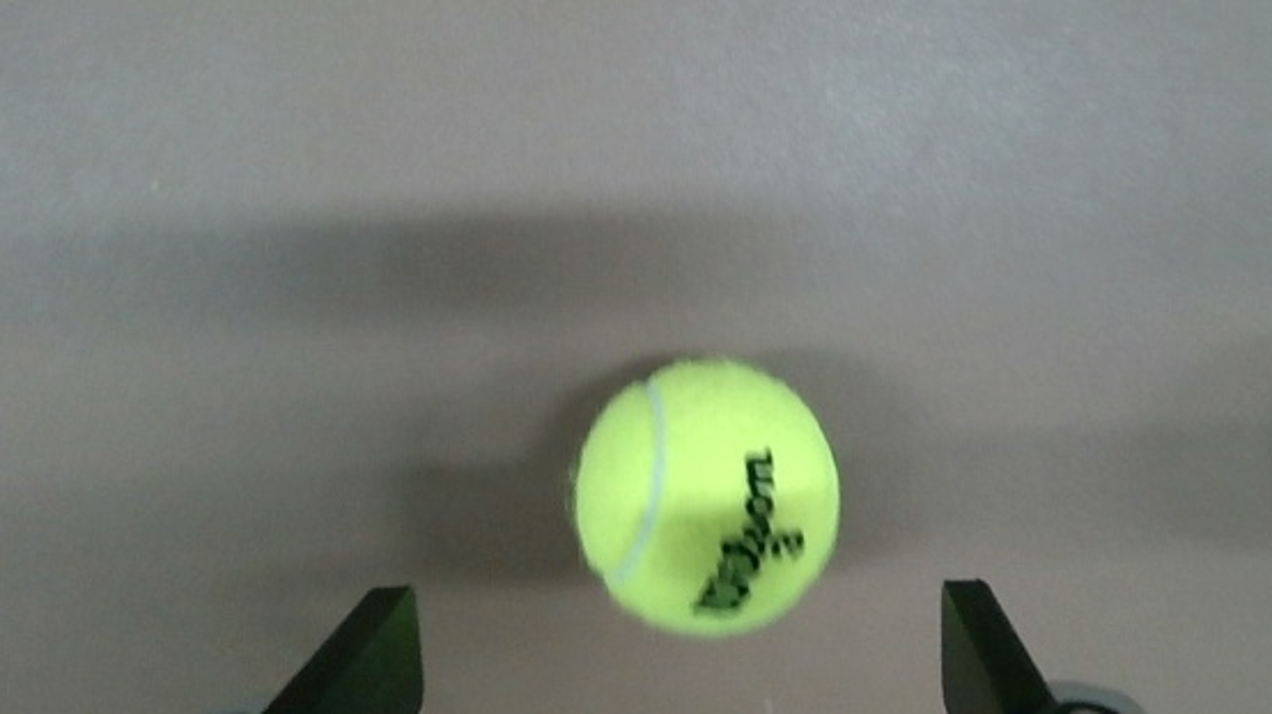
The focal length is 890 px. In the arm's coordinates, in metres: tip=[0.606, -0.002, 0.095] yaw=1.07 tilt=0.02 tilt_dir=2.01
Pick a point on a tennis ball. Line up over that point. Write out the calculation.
Tennis ball: pixel (706, 506)
Spot straight below the gripper: (687, 537)
Error right in the picture: about 0.004 m
Error up in the picture: about 0.007 m
Picture right, in the arm's axes = (cos(yaw), sin(yaw)) = (cos(1.07), sin(1.07)) = (0.480, 0.877)
Picture up, in the arm's axes = (-sin(yaw), cos(yaw)) = (-0.877, 0.480)
Move = error right * picture right + error up * picture up = 0.004 * (0.480, 0.877) + 0.007 * (-0.877, 0.480) = (-0.004, 0.007) m
Target = tip + move = (0.606, -0.002) + (-0.004, 0.007) = (0.602, 0.005) m
Length of the move = sqrt((-0.004)^2 + 0.007^2) = 0.008 m
Lined up to begin with (within 0.02 m)? 0.008 < 0.02, so yes
